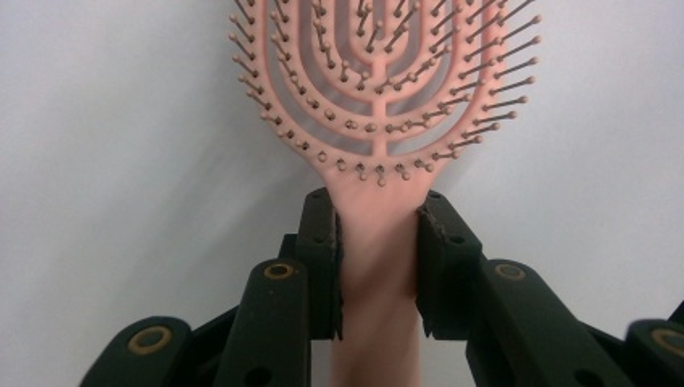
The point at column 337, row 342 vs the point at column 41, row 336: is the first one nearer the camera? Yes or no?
yes
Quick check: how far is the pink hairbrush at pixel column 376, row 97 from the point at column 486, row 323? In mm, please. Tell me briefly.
approx 51 mm
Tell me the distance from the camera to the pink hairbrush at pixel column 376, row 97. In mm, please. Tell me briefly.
I'd estimate 76 mm.
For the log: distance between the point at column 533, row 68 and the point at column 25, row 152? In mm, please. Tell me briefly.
I get 187 mm.
